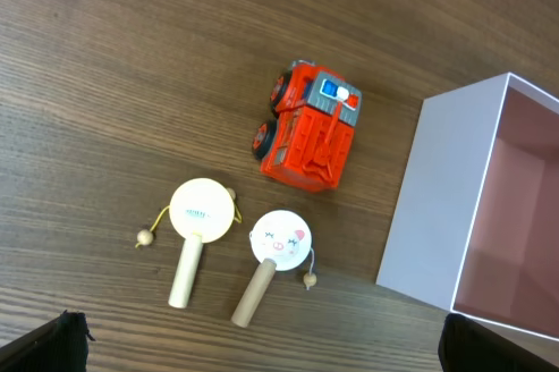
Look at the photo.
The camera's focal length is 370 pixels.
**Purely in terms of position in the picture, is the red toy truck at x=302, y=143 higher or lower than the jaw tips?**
higher

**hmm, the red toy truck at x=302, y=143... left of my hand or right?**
right

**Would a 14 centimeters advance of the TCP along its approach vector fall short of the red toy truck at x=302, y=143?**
yes

